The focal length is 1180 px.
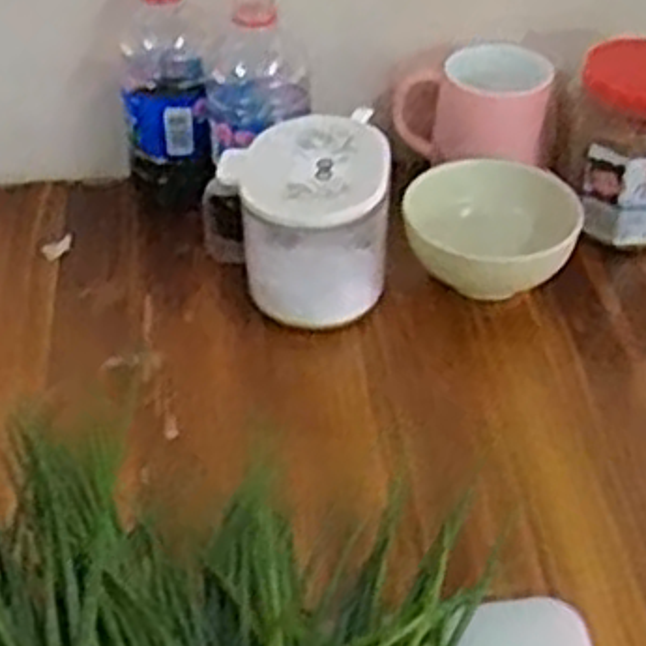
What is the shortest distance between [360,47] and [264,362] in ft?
0.962

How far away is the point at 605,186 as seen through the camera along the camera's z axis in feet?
2.674

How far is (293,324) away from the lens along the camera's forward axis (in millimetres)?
774

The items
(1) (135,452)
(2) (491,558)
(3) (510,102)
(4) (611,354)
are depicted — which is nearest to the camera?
(2) (491,558)

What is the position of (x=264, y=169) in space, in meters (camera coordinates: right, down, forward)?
(-0.036, -0.096, 0.751)

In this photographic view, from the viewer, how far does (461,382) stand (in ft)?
2.433

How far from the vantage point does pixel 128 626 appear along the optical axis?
0.478m

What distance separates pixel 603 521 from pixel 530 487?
45mm

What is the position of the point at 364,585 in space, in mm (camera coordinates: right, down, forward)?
(20, 130, 578)

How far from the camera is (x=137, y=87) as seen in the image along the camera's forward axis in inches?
32.97

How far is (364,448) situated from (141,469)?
129mm

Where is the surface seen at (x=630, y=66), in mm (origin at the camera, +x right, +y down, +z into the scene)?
(215, -179, 821)

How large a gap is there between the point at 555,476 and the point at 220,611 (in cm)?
23.2

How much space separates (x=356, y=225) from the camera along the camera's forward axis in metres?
0.738

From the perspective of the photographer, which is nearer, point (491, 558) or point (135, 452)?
point (491, 558)

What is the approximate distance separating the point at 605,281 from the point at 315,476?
27.3cm

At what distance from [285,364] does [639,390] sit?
22.7 cm

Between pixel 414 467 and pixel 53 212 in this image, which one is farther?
pixel 53 212

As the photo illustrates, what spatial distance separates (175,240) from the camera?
822 millimetres

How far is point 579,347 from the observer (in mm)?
756

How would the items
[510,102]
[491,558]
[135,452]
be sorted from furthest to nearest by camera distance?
[510,102]
[135,452]
[491,558]

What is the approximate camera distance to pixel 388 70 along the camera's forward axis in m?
0.916
